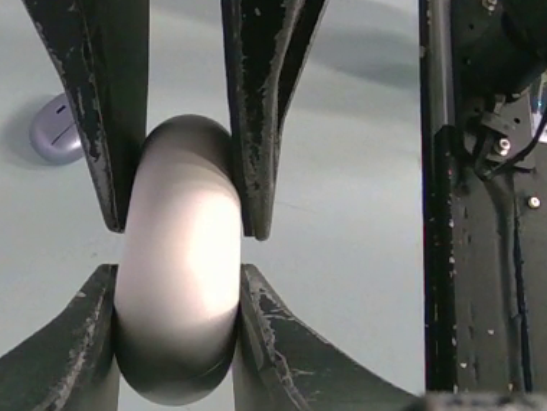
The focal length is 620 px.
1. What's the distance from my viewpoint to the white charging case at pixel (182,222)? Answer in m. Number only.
0.119
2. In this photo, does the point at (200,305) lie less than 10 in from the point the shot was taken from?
Yes
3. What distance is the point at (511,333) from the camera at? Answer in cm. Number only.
50.7
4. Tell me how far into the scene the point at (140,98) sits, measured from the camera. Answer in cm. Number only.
14.5
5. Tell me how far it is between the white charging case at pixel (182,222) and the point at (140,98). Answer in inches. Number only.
1.6
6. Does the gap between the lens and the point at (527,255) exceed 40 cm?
Yes
